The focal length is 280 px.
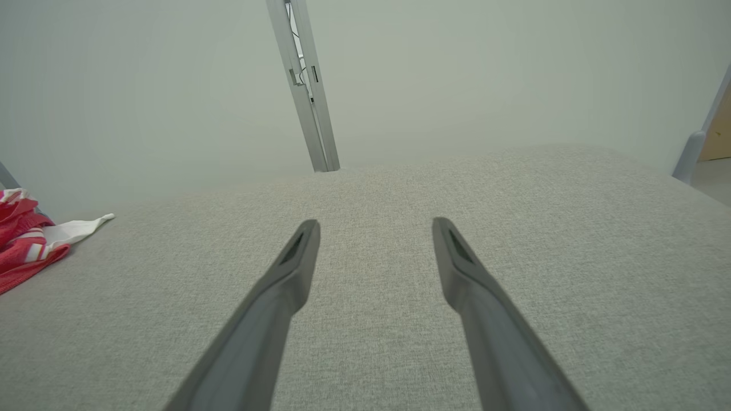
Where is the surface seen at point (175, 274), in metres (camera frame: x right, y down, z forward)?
(-0.194, 0.072, 0.288)

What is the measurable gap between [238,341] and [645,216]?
37.6cm

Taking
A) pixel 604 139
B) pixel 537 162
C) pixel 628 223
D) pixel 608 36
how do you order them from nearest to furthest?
pixel 628 223
pixel 537 162
pixel 608 36
pixel 604 139

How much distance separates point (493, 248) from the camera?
0.260m

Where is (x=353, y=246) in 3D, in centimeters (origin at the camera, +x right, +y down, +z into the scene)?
(-1.1, 4.1, 28.4)

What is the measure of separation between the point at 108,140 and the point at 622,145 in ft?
4.597

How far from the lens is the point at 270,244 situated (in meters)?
0.306

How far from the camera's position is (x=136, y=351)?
0.724 ft

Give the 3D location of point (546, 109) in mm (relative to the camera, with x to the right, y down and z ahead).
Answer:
(451, -238, 690)

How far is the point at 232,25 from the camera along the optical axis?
2.003ft

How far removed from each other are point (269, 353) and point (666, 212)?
39.5cm

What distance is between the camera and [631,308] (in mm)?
196

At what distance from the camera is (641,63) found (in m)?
0.624

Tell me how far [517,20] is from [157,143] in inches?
36.92

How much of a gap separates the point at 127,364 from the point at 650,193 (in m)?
0.535

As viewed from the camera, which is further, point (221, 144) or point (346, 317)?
point (221, 144)

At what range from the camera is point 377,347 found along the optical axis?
198 millimetres

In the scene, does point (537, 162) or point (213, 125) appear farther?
point (213, 125)

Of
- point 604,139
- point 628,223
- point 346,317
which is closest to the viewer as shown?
point 346,317

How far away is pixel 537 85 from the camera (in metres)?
0.663

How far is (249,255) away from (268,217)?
69 millimetres

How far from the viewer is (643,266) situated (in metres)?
0.224

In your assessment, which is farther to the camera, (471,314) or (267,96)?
(267,96)
